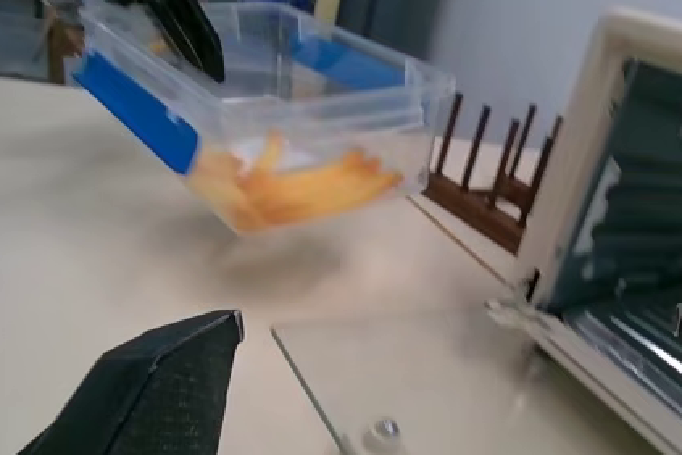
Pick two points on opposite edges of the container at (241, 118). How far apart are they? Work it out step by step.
Actual size ~ 16.7 cm
Edges: (120, 118), (437, 118)
Size in pixels = 437 - 120 = 317 px
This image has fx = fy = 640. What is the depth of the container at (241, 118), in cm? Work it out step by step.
Depth = focal length * actual size / size in pixels = 640 * 16.7 / 317 = 33.7 cm
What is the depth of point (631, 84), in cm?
30.4
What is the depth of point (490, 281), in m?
0.45
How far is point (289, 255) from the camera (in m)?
0.40
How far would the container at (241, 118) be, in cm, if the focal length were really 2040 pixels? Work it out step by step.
Depth = focal length * actual size / size in pixels = 2040 * 16.7 / 317 = 107.5 cm
